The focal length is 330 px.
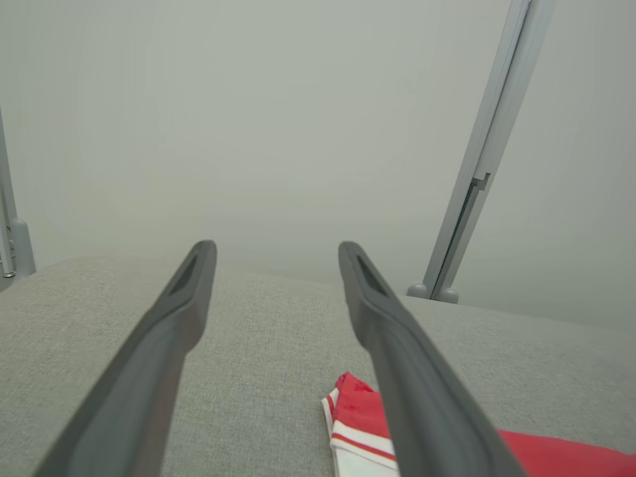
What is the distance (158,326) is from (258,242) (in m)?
0.677

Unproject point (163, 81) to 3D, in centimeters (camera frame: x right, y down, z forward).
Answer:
(-30.3, -31.1, 60.5)

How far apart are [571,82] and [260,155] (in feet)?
1.919

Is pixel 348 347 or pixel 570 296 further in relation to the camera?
pixel 570 296

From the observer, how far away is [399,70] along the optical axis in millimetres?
596

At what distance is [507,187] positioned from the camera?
676mm

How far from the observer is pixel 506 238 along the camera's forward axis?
719mm

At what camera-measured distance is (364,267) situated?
9.3 cm

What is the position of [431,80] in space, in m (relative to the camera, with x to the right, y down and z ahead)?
(0.207, -0.288, 0.602)

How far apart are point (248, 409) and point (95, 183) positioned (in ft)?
2.265

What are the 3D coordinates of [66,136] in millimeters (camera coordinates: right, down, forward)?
(-552, -224, 654)

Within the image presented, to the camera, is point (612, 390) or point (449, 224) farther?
point (449, 224)

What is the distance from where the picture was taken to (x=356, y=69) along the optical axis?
1.953ft

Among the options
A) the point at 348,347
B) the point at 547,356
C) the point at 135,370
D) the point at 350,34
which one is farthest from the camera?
the point at 350,34

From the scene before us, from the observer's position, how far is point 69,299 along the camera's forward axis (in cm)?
33.5

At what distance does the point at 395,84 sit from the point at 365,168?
0.535 ft

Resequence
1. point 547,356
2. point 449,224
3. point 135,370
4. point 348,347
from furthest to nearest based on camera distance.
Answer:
point 449,224, point 547,356, point 348,347, point 135,370

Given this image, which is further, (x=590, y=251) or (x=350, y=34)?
(x=590, y=251)

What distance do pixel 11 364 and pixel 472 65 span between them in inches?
29.74

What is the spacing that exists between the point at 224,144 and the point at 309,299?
407mm

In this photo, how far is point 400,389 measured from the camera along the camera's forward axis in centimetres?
6.6

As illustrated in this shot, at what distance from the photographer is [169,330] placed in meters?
0.069

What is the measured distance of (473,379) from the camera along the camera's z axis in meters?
0.316
